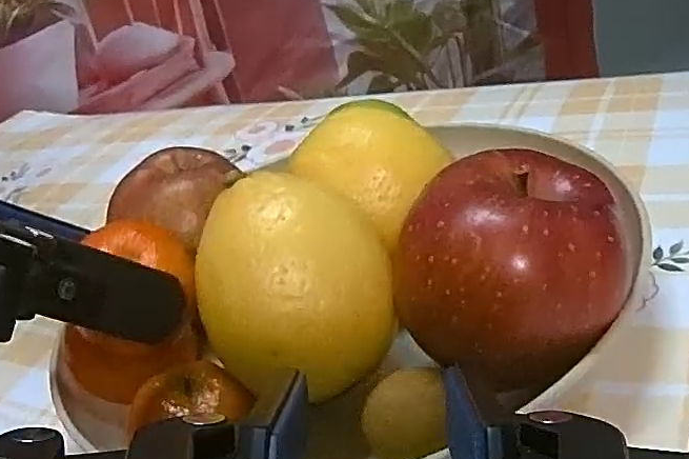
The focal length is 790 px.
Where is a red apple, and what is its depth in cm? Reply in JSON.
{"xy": [512, 273], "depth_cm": 17.9}
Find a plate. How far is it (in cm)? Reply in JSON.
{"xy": [92, 416], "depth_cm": 21.9}
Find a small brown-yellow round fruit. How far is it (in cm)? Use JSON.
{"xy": [407, 401], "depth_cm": 18.7}
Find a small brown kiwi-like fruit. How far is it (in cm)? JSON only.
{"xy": [174, 187], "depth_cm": 25.5}
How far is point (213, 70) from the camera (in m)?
0.795
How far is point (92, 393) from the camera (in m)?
0.225
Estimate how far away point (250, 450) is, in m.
0.098
